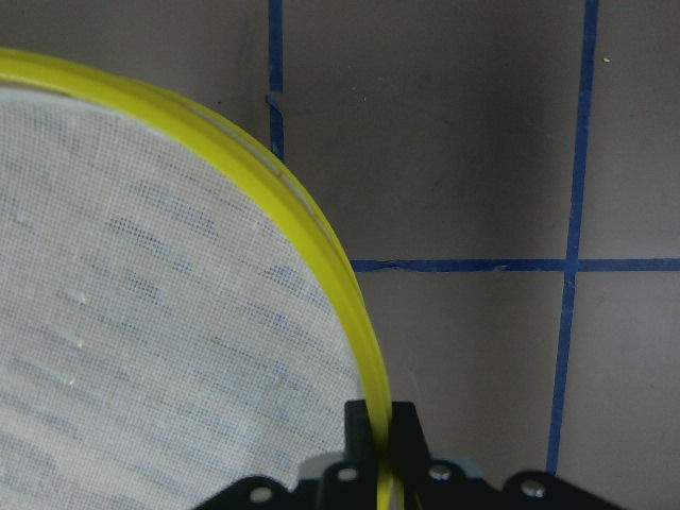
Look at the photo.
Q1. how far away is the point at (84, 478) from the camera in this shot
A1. 18.0 cm

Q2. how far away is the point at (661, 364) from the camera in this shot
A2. 42.2 cm

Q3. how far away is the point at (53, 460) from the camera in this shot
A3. 17.9 cm

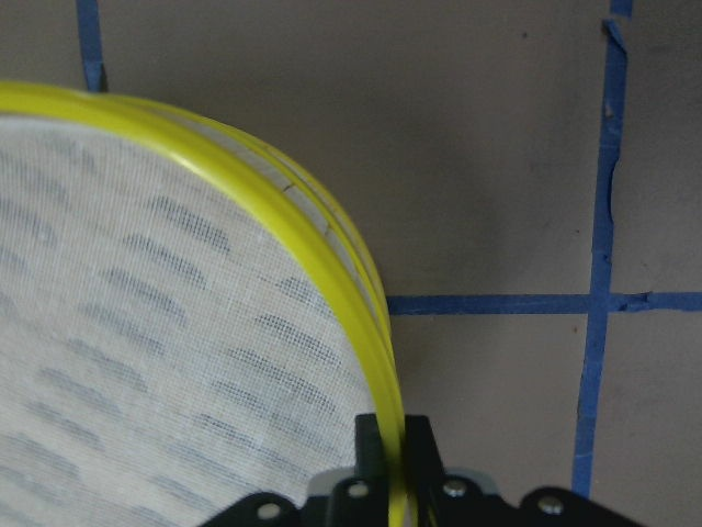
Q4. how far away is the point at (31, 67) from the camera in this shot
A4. 23.8 cm

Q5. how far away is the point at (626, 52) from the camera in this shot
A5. 23.1 cm

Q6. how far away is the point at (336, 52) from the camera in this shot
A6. 23.4 cm

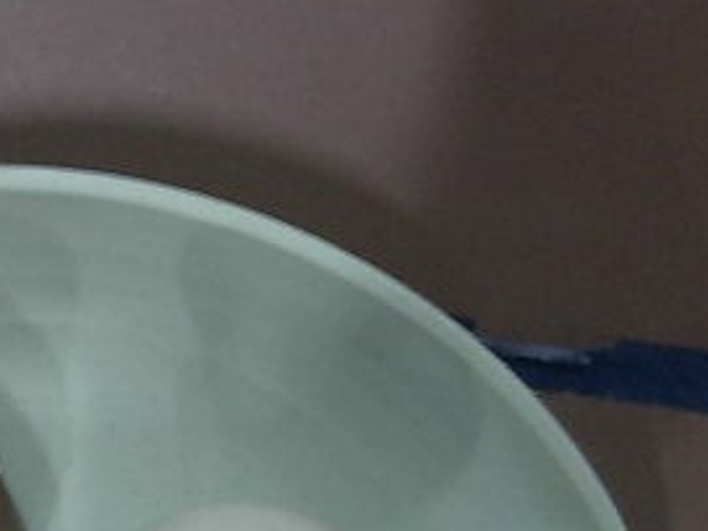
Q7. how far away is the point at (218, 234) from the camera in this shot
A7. 15.9 cm

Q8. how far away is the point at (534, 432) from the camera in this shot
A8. 17.0 cm

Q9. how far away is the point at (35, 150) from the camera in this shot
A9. 17.9 cm

